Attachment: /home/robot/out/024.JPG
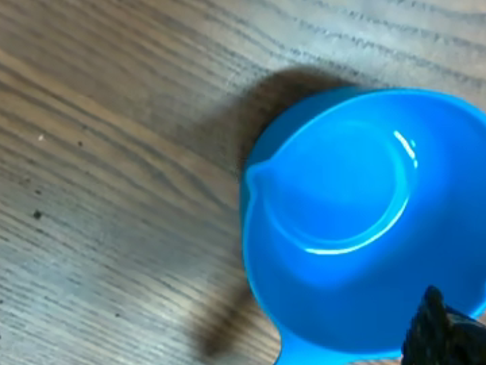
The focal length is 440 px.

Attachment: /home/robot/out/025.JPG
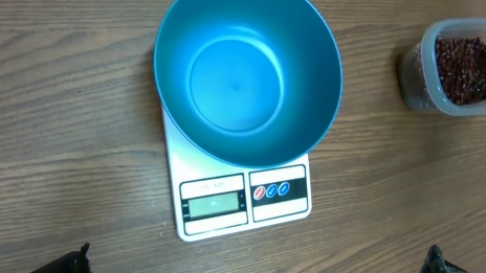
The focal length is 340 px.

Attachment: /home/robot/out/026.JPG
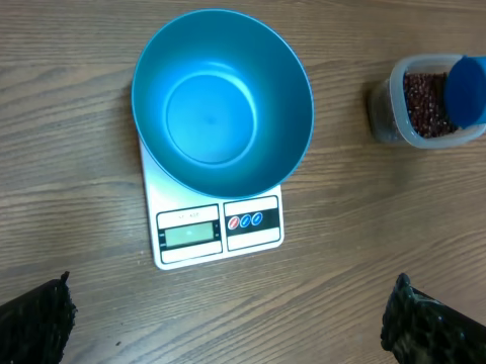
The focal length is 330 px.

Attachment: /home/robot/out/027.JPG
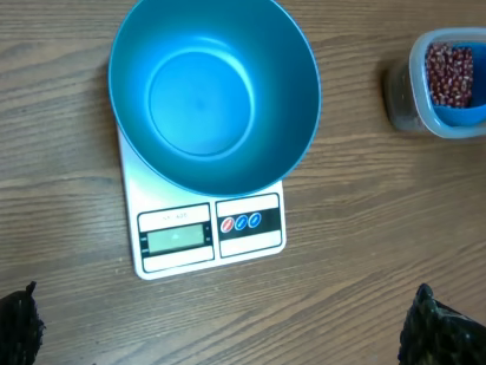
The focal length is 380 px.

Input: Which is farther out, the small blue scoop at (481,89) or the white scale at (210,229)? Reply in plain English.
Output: The small blue scoop, it's more distant.
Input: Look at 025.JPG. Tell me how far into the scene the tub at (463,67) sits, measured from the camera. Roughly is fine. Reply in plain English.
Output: Depth: 43 centimetres.
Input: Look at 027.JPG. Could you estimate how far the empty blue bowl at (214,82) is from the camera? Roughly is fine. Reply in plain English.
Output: I'd say 35 centimetres.
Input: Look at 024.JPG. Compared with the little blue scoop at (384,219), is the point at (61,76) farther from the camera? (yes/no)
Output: no
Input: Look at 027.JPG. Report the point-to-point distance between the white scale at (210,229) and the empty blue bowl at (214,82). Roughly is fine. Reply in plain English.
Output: Straight line: 14 centimetres.
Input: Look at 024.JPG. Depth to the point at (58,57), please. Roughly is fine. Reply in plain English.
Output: 15 centimetres.
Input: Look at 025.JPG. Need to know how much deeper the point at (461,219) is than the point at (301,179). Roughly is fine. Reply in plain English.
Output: Close to 9 centimetres.
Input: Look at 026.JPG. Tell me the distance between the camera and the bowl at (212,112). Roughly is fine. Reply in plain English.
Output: Estimated at 34 centimetres.
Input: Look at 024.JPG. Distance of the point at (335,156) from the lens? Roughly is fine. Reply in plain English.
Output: Estimated at 17 centimetres.
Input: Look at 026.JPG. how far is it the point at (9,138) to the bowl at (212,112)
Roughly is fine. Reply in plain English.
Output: I'd say 20 centimetres.
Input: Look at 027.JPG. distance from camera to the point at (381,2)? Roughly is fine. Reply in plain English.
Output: Maybe 48 centimetres.
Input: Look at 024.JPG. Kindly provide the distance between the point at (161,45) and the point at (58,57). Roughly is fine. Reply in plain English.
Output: Approximately 4 centimetres.
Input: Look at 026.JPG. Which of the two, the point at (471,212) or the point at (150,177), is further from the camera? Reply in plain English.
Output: It would be the point at (471,212).
